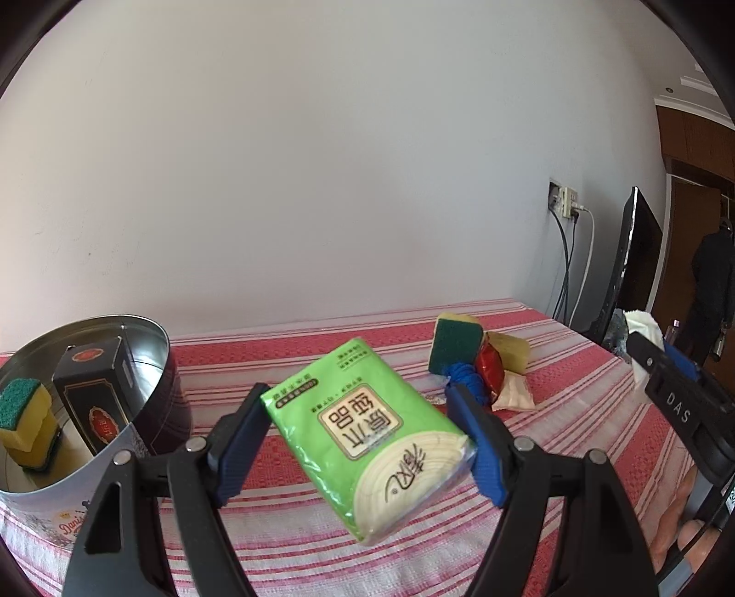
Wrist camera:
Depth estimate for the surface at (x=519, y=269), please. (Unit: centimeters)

57.8

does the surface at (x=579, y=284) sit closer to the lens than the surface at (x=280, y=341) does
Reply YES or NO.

NO

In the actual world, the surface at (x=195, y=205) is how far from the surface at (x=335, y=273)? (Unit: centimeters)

22.1

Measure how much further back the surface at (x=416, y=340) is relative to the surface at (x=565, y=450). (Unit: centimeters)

19.3

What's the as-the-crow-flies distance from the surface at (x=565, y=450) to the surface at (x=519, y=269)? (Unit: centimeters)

48.1

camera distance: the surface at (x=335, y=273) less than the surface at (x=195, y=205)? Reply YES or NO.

NO

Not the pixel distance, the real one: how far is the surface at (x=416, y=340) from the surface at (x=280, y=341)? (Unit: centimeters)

18.5

